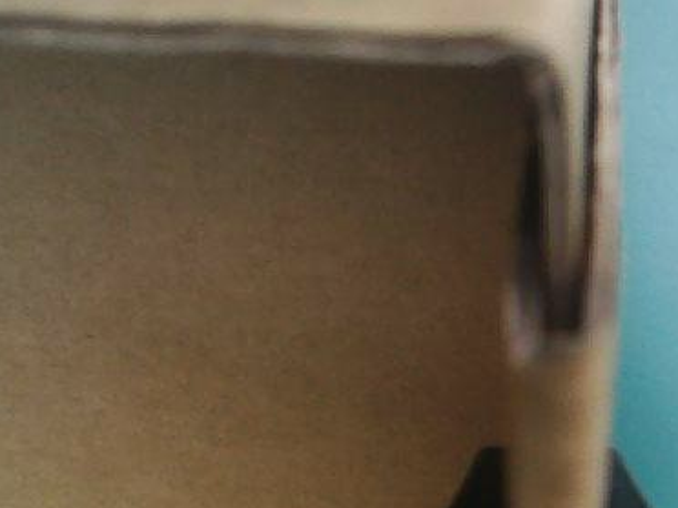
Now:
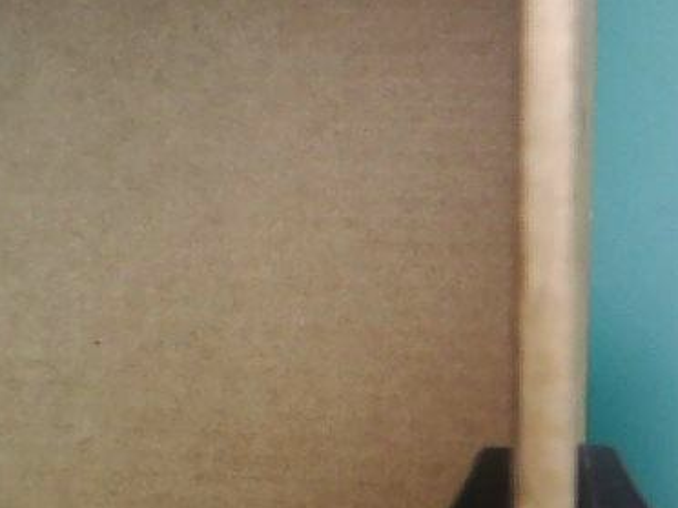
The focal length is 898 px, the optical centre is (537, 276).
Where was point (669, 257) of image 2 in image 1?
out of view
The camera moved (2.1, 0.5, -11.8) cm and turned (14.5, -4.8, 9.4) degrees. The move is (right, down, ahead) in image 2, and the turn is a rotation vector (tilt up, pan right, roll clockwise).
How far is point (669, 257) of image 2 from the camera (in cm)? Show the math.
Match in image 1: out of view, so can't triangulate
Depth ≈ 34.4 cm
